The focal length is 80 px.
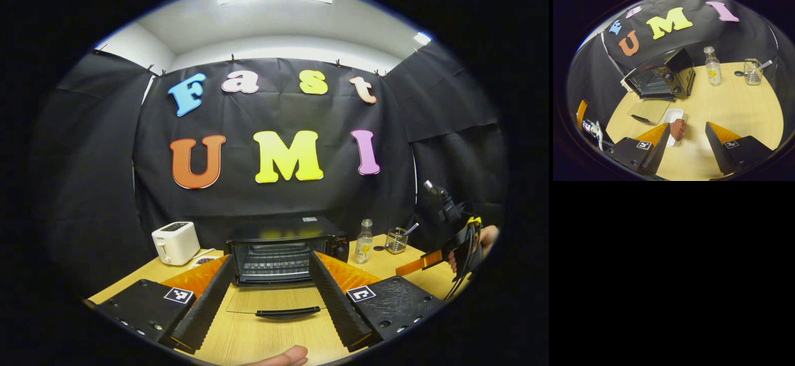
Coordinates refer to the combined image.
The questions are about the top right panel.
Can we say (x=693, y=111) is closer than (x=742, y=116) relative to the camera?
No

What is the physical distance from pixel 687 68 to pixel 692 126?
0.301 m

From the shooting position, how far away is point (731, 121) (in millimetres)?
198

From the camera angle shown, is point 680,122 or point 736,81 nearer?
point 680,122

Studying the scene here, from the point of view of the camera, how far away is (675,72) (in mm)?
284

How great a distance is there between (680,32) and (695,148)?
0.772 meters

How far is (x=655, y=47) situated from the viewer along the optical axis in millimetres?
615

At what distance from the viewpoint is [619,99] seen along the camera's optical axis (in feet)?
3.341

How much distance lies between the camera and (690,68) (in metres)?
0.425

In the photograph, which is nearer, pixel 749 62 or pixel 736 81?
pixel 749 62

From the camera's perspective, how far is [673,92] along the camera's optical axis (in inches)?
13.86

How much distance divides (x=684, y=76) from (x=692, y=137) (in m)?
0.274

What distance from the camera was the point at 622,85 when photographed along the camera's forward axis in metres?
0.723

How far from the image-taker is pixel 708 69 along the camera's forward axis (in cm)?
30.4

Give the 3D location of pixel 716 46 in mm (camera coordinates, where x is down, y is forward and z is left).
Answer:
(-382, 462, -299)

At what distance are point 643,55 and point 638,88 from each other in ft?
1.441

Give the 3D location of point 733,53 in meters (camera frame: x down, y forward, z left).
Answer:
(-0.334, 0.440, -0.444)
